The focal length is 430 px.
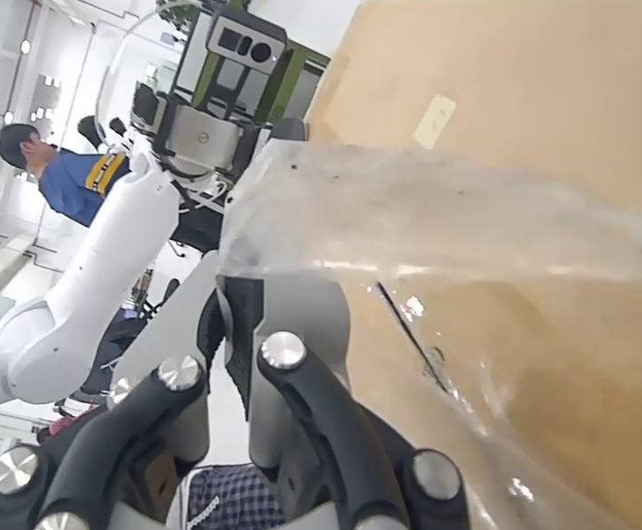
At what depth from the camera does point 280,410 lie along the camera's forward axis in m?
0.086

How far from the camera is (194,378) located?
81 millimetres

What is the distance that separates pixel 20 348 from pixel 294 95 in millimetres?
1465

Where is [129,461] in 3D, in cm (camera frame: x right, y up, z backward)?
(-3.2, -3.3, -6.8)

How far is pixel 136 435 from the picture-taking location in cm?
7.1

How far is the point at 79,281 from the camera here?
43.2cm

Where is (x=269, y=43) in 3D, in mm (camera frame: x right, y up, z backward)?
(-43, 186, -348)

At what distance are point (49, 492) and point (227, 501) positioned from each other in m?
0.887

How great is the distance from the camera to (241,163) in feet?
1.120

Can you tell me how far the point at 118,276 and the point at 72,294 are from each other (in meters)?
0.054

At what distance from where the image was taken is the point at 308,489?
0.078 metres

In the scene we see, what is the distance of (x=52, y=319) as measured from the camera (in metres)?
0.439

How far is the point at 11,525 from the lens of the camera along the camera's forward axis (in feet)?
0.187

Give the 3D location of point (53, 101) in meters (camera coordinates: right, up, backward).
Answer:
(-4.117, 2.527, -5.859)

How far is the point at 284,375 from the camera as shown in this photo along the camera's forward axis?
8.3cm
